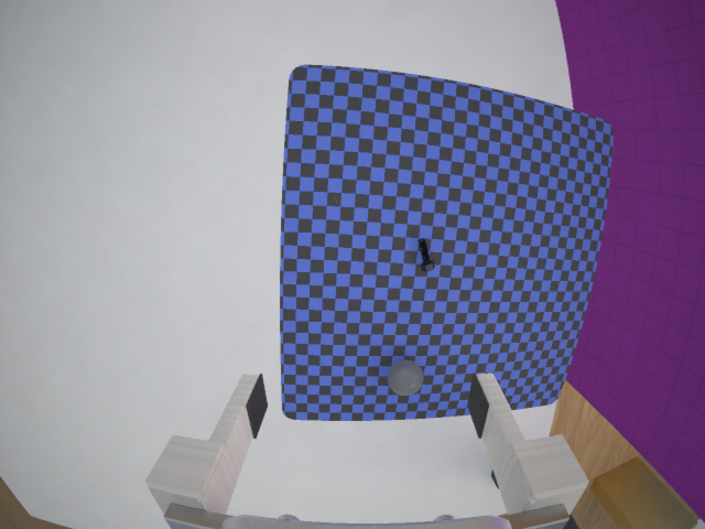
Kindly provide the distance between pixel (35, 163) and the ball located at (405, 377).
Around 0.492 metres.
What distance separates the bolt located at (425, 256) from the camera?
Looks like 0.358 metres.
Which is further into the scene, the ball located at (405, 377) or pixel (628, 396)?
The farther one is pixel (628, 396).
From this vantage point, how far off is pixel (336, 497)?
Approximately 0.456 metres.
